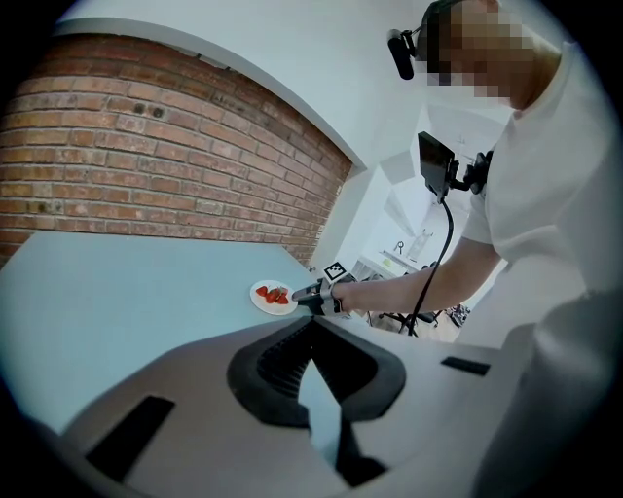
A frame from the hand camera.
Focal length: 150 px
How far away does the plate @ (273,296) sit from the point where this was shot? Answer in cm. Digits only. 41.7
